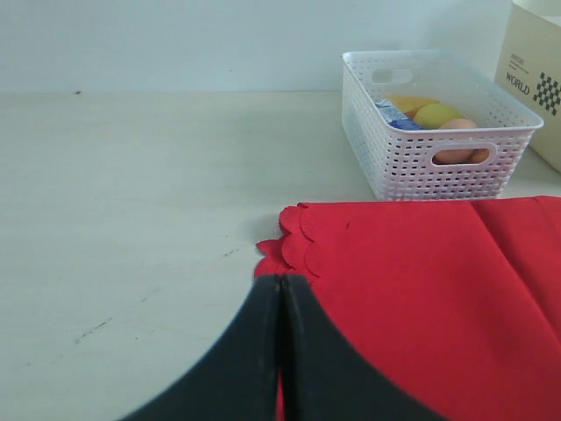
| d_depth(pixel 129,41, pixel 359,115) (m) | 0.139 |
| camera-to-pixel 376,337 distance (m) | 0.303 |
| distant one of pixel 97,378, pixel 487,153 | pixel 487,153 |
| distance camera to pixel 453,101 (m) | 0.535 |
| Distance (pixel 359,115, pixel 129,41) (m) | 0.354 |
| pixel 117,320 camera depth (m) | 0.319 |
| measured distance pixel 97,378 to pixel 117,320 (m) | 0.045 |
